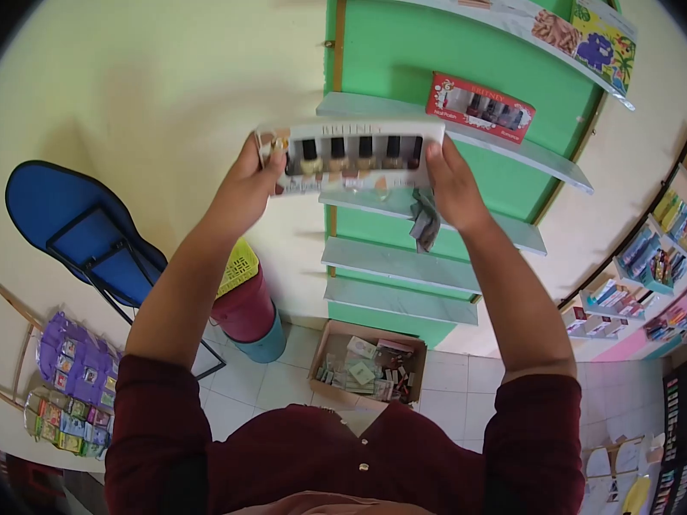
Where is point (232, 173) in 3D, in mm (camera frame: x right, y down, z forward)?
(-124, -94, 265)

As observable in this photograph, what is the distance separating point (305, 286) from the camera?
118.2cm

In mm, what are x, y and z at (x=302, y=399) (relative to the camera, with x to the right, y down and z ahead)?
(-228, 762, 1268)

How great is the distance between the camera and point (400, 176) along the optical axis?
313mm

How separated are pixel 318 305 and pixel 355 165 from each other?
107.0 cm

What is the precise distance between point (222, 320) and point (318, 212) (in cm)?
55.3

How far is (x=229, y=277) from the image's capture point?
3.029 feet

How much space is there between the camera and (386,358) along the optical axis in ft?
4.66

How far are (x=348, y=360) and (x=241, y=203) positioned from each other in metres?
1.29

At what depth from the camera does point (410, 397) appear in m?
1.26

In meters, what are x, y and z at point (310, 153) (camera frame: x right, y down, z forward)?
(-0.039, -0.123, 0.294)

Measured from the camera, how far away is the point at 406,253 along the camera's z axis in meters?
0.84

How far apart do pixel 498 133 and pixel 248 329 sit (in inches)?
41.87

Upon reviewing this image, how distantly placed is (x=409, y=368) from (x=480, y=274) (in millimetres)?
1235

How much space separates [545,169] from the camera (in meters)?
0.40

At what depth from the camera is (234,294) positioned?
907 mm

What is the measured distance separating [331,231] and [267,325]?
0.57 meters

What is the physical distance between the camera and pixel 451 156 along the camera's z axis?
275 mm
